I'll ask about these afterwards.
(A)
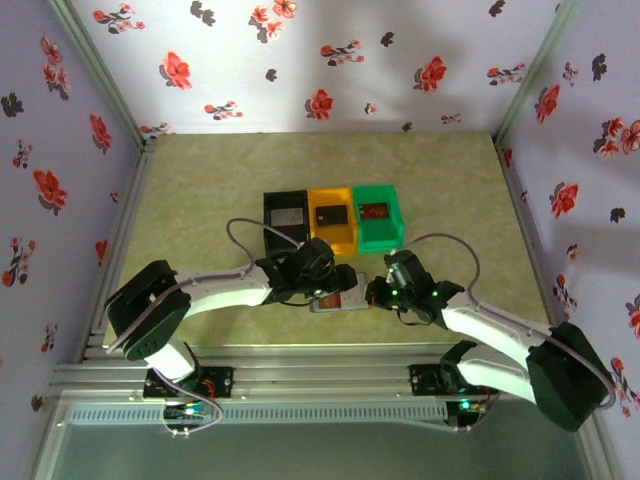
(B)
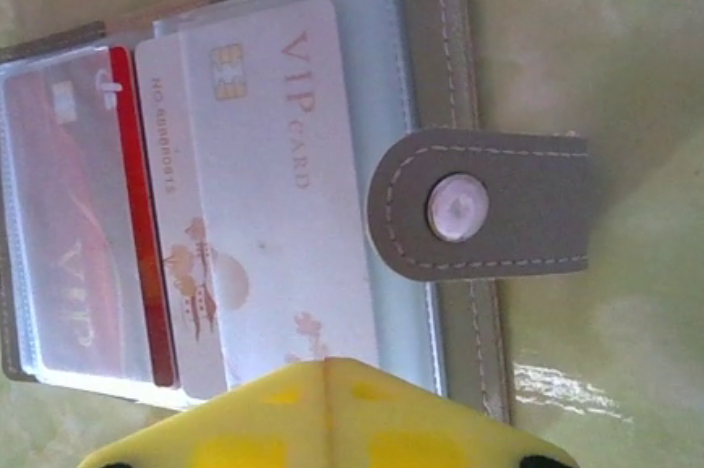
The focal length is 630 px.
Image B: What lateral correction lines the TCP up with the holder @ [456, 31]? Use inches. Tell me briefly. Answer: 1.0 inches to the right.
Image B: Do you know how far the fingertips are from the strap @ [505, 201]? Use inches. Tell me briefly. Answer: Distance is 1.5 inches.
